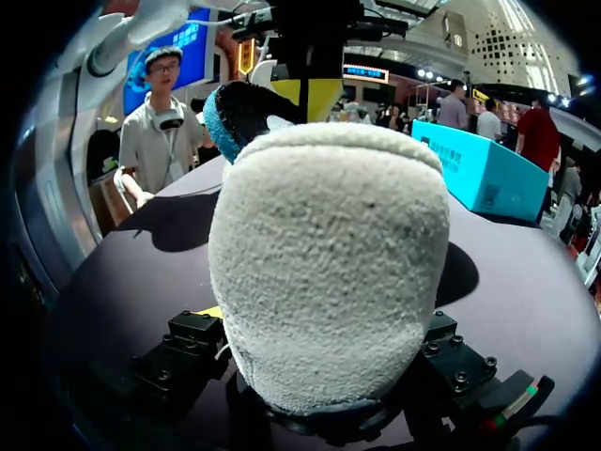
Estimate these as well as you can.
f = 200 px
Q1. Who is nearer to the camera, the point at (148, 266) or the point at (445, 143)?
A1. point at (148, 266)

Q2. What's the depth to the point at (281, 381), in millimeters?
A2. 48

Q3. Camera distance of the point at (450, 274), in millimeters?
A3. 162

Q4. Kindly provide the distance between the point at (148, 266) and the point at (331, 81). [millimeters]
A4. 239

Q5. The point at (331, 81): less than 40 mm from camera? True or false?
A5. False.

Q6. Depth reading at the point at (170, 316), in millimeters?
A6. 117

